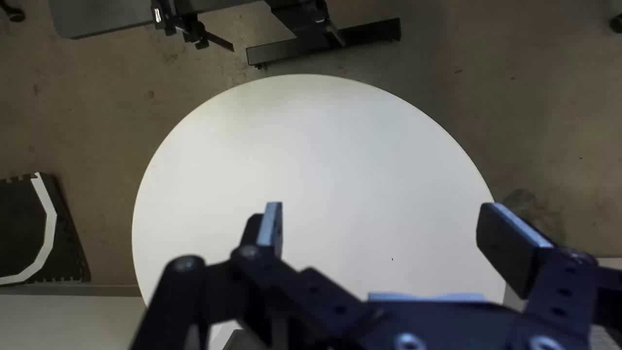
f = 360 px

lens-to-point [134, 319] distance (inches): 61.0
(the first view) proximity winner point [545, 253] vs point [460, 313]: point [460, 313]
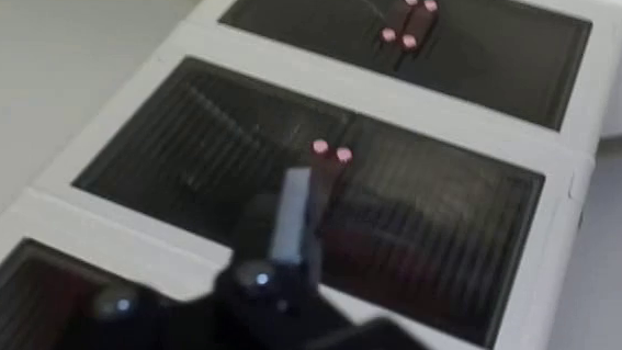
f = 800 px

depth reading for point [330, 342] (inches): 3.9
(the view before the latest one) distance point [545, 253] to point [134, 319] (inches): 69.7
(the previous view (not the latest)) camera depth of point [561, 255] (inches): 4.5
